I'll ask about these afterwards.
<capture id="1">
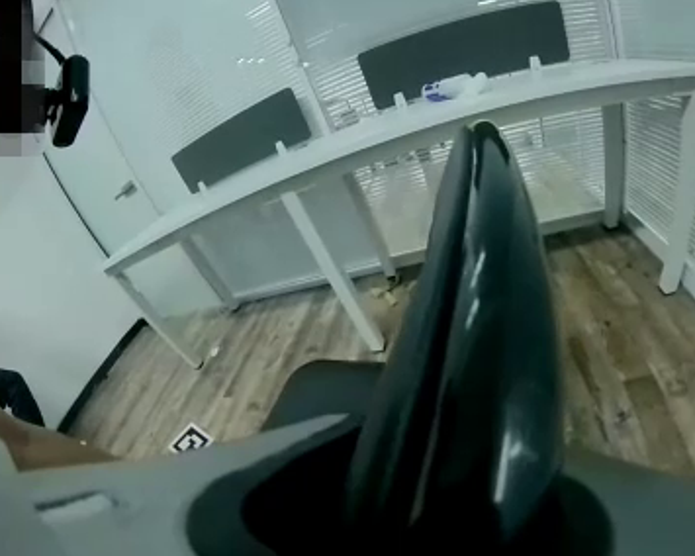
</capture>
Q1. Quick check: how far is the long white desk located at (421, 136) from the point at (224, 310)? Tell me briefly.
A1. Estimated: 1.90 m.

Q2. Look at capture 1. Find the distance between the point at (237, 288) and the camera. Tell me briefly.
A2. Its depth is about 2.00 m.

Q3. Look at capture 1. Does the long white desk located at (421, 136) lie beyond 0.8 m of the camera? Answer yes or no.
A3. no

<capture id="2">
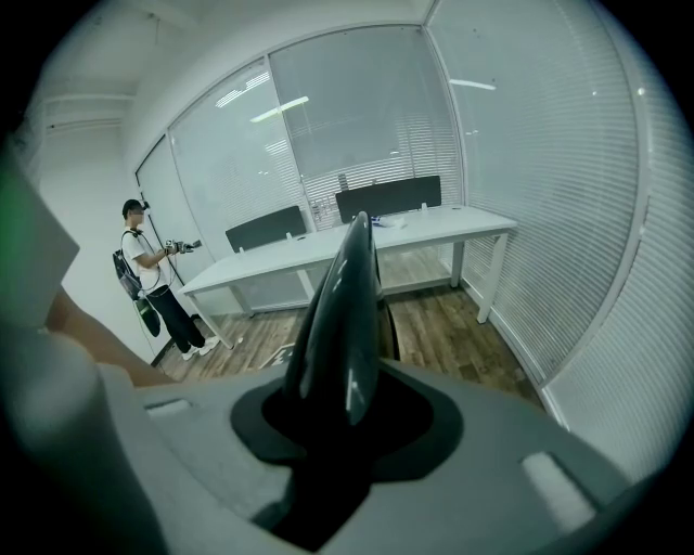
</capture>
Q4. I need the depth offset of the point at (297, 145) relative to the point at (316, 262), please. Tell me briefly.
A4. 0.18 m behind.

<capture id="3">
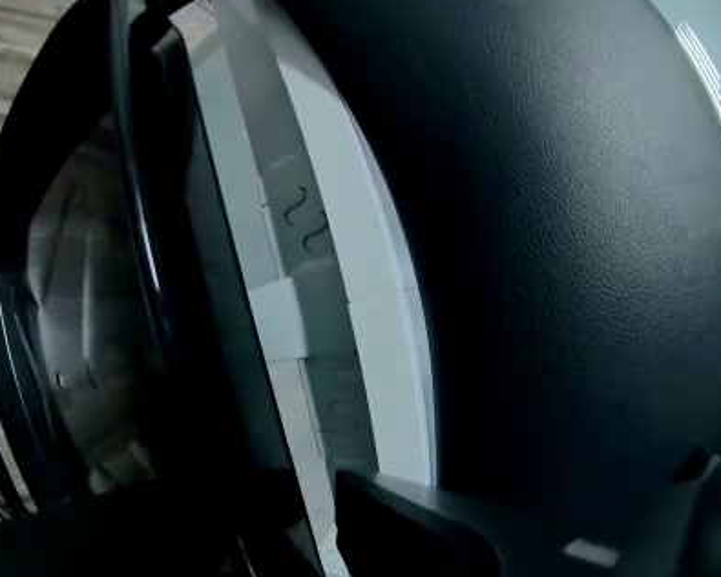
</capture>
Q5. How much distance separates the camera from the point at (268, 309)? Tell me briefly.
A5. It's roughly 0.17 m from the lens.

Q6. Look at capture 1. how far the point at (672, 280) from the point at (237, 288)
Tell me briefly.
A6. It's about 2.28 m.

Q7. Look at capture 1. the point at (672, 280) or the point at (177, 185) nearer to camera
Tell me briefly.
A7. The point at (672, 280) is nearer the lens.

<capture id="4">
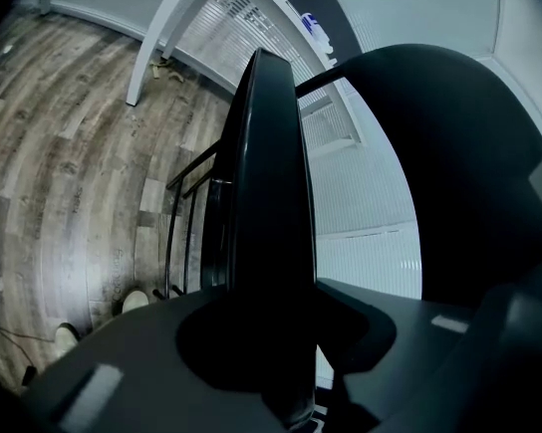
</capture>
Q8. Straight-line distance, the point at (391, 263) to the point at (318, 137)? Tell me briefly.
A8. I get 1.12 m.

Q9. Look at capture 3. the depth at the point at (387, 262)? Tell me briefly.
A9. 0.13 m or so.

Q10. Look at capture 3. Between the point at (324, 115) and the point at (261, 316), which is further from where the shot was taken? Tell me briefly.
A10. I think the point at (261, 316).

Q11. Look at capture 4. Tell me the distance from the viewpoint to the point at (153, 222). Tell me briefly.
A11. The point at (153, 222) sits about 0.57 m away.

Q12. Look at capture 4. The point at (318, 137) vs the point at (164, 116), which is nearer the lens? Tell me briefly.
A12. Looks like the point at (164, 116).

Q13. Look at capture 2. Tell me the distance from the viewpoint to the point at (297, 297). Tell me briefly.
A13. Somewhere near 1.69 m.

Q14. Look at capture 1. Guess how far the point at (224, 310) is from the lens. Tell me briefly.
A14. Depth: 2.10 m.

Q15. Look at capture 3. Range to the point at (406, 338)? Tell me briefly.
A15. Depth: 0.13 m.

